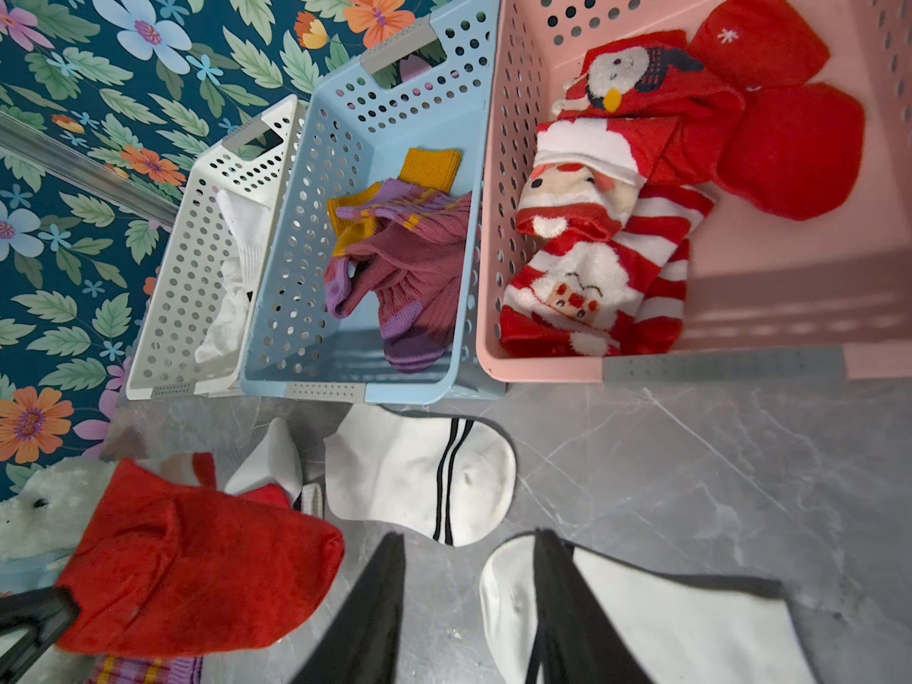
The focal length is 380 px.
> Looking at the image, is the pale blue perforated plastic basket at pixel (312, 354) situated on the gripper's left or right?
Left
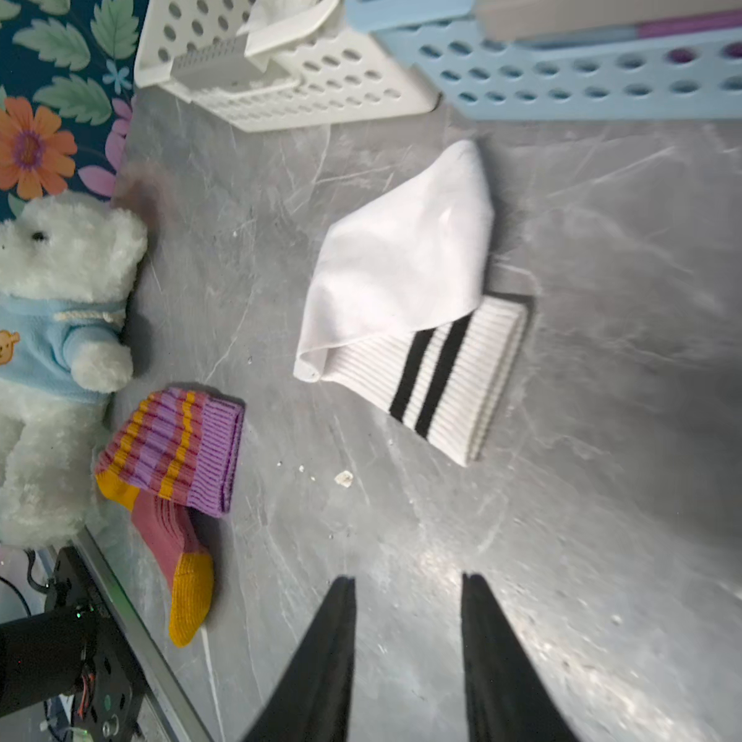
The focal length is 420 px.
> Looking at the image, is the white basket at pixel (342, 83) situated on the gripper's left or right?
Left
